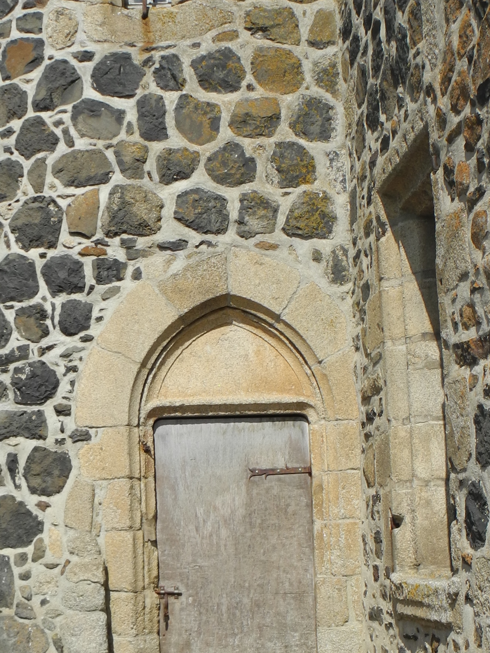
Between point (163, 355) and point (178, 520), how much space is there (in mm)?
971

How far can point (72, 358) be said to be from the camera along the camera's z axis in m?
5.95

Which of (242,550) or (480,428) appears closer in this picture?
(480,428)

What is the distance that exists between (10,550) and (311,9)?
12.0 feet

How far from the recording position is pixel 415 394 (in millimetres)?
5011

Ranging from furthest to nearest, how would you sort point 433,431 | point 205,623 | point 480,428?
point 205,623
point 433,431
point 480,428

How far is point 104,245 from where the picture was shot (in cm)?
606

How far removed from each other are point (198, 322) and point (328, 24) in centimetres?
196

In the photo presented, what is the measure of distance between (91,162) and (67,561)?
2.29m

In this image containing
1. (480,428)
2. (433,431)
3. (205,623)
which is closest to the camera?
(480,428)

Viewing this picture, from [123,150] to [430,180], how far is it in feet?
6.78

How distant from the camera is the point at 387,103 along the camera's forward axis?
521 cm

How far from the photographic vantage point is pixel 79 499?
5.77 m

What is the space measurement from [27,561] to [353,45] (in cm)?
341

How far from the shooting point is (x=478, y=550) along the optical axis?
371 centimetres

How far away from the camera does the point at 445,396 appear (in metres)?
4.05

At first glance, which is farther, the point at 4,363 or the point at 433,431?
the point at 4,363

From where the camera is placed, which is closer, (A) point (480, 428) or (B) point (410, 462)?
(A) point (480, 428)

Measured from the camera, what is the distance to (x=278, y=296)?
238 inches

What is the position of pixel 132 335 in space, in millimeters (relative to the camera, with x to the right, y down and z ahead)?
(-639, 58, 5955)

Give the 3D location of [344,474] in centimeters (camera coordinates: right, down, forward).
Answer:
(58, 86, 591)

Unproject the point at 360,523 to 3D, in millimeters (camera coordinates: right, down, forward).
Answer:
(665, 1138, 5831)

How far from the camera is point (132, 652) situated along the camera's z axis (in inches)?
224
